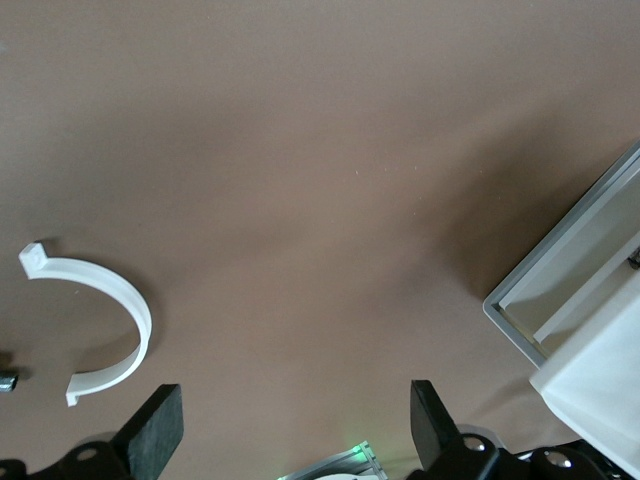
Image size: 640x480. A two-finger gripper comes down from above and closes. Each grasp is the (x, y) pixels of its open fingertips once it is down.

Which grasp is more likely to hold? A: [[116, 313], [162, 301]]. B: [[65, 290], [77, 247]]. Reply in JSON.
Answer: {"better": "A", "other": "off_balance"}

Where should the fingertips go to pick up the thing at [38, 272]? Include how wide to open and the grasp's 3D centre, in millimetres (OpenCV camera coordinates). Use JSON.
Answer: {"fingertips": [[129, 320], [159, 317]], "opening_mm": 31, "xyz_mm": [-191, 80, 413]}

